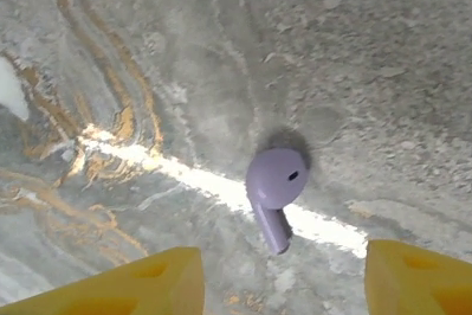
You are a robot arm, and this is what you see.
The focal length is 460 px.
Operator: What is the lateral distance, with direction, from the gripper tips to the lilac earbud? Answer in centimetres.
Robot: 0.2 cm left
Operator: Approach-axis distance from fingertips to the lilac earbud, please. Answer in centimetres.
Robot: approx. 3.6 cm
